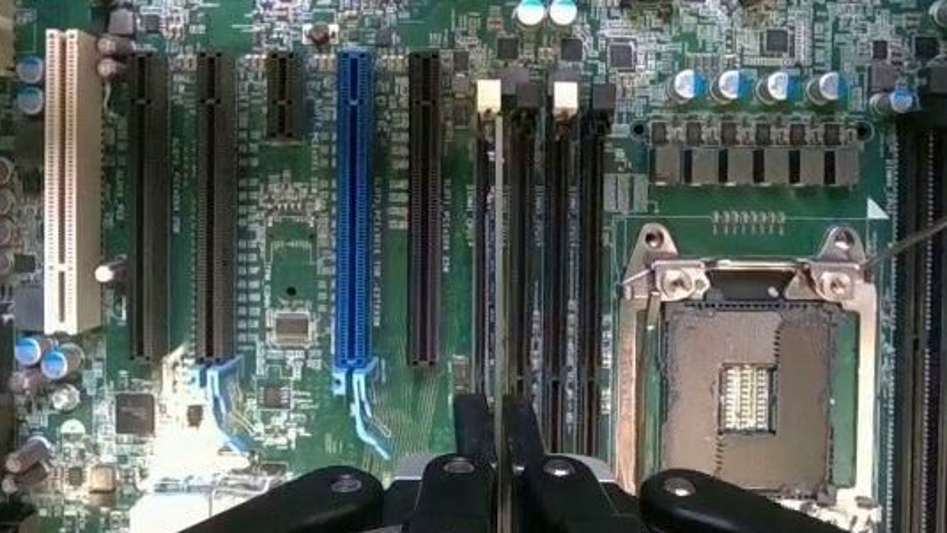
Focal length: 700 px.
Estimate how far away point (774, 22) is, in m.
0.204
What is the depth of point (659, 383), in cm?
20.4
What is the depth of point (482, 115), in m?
0.195
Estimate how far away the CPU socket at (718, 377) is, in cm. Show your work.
True span ≈ 7.6 cm
Endpoints: (616, 376), (875, 381)
Span in the image = √((875 − 616)² + (381 − 376)²) = 259 px
Distance from the camera = focal length × true span / span in the image = 700 × 7.6 / 259 = 20.5 cm
